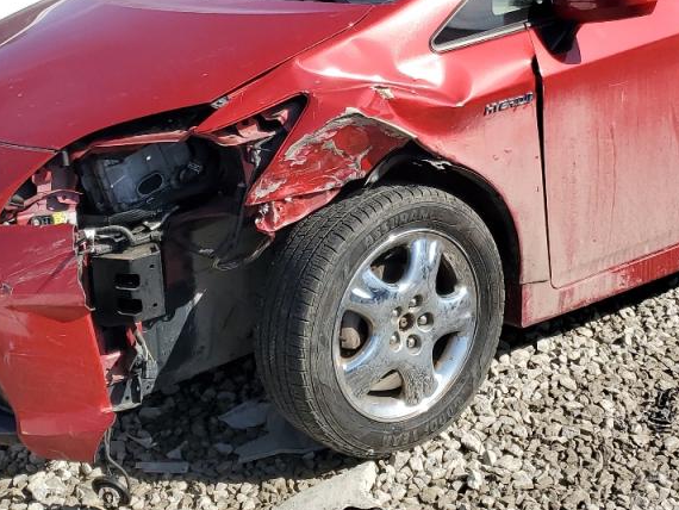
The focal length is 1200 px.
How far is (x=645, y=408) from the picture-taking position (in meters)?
3.51

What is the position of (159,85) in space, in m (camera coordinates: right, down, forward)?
(-0.45, -0.43, 3.02)

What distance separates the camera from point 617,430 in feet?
11.2

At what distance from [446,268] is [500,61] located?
1.92 feet

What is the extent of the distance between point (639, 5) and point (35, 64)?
1663 mm

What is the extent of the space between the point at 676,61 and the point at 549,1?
472 millimetres

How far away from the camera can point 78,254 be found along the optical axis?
2906 mm

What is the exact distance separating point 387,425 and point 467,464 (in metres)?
0.28

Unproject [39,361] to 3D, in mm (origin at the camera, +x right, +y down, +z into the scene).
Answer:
(-703, 247, 2945)

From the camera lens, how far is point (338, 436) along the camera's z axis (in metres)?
3.11

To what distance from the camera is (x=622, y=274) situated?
360 cm

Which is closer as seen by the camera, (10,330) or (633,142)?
(10,330)

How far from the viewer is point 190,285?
3057 mm

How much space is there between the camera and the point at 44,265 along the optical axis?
2.89m

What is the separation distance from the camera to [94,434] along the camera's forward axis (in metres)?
3.02

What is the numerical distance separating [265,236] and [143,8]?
0.99 m

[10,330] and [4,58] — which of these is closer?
[10,330]

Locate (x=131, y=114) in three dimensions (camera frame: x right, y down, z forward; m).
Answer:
(-0.51, -0.34, 2.97)

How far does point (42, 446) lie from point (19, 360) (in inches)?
8.9

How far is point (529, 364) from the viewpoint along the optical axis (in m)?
3.82
